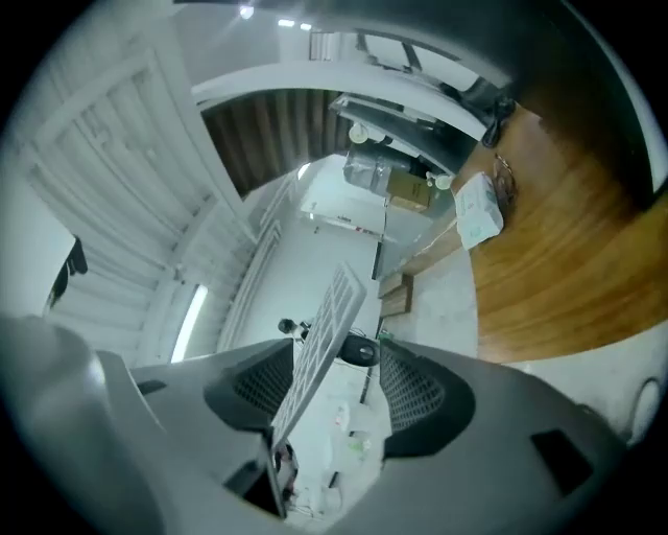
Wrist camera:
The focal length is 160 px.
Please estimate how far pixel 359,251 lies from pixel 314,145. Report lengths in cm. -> approximately 223cm
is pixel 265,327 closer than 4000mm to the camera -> yes
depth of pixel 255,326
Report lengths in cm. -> approximately 272cm
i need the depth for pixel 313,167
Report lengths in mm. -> approximately 4115mm
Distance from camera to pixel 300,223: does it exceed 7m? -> no
